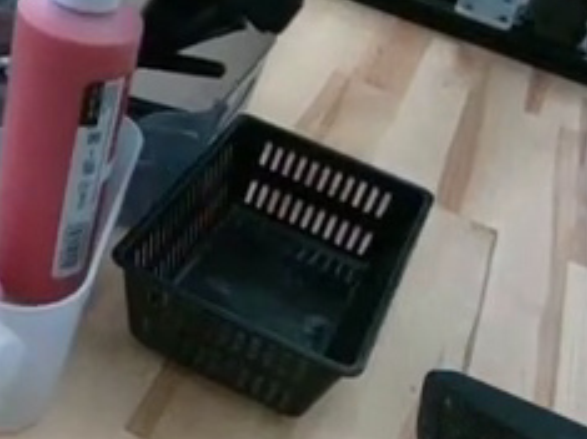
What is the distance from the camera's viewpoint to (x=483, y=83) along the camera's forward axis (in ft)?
2.28

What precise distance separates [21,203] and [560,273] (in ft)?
1.08

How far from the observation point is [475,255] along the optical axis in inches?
19.74

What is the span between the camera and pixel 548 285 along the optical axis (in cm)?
49.7

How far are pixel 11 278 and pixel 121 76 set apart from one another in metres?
0.11

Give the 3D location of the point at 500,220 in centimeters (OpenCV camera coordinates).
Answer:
(12.4, 0.2, 54.0)

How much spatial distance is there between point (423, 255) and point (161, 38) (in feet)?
0.63

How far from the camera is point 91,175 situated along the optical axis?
319mm

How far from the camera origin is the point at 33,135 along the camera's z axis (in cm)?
30.4

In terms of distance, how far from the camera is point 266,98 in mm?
580

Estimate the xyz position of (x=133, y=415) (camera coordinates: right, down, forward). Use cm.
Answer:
(-6.7, 8.2, 32.9)

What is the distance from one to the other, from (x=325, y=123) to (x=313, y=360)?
0.932 feet

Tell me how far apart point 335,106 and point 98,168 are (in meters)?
0.30

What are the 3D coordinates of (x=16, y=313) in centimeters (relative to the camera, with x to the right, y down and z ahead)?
(-9.6, 3.2, 26.6)

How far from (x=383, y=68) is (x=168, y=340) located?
15.06 inches

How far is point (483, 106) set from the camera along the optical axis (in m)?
0.67

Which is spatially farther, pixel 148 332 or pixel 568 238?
pixel 568 238

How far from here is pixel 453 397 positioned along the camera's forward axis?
10.3 cm

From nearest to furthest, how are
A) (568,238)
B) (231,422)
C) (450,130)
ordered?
1. (231,422)
2. (568,238)
3. (450,130)

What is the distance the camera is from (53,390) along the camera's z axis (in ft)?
1.02

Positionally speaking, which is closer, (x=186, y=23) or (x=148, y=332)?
(x=148, y=332)

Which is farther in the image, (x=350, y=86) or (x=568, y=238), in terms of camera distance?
(x=350, y=86)

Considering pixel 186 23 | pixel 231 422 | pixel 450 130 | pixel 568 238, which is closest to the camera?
pixel 231 422
